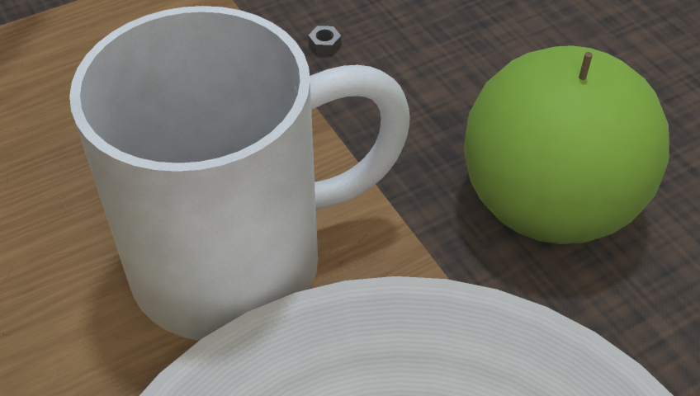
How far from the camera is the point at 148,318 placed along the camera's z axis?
0.32 m

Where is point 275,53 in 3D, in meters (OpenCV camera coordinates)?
(-0.024, -0.046, 0.289)

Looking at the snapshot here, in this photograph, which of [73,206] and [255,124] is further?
[73,206]

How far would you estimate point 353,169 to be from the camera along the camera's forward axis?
12.94 inches

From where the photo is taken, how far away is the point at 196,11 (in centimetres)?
28.9

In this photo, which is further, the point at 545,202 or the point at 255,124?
the point at 255,124

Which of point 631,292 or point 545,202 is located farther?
point 631,292

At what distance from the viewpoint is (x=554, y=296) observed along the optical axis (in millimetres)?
328

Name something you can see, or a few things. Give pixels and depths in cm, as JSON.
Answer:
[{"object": "nut", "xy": [324, 40], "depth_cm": 41.7}]

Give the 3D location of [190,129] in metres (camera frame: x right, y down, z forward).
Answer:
(-0.058, -0.025, 0.328)

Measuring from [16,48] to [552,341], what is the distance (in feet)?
0.90

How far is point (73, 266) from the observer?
336 mm

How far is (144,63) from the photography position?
0.974 ft

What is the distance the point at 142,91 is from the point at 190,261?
0.209 ft

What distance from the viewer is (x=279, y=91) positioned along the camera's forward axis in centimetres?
30.2

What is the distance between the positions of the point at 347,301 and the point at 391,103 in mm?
68

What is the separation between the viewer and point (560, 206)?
0.30 metres

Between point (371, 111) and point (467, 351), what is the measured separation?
0.13 metres
